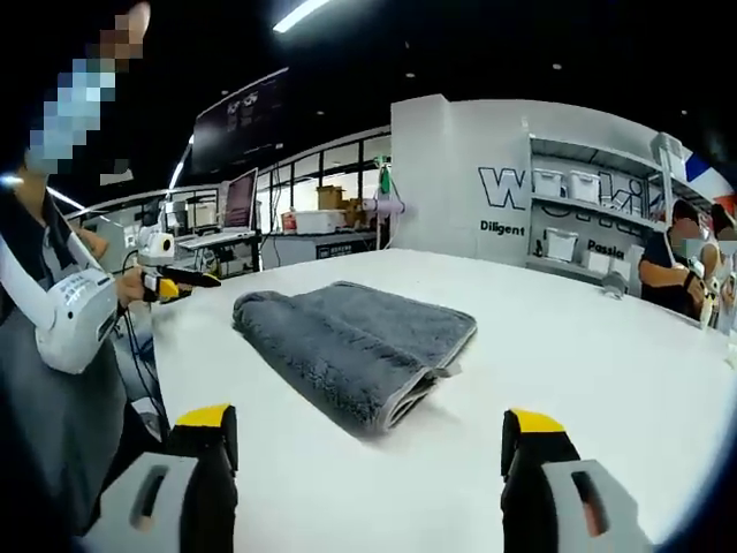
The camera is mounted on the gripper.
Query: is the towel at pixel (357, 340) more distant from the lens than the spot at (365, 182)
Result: no
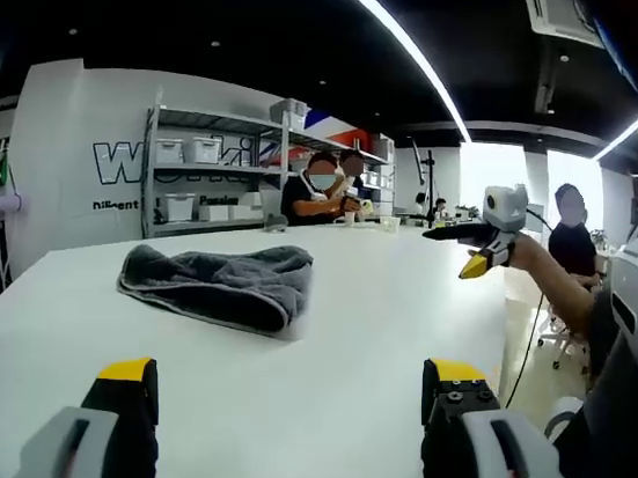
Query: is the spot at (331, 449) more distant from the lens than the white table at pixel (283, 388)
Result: no
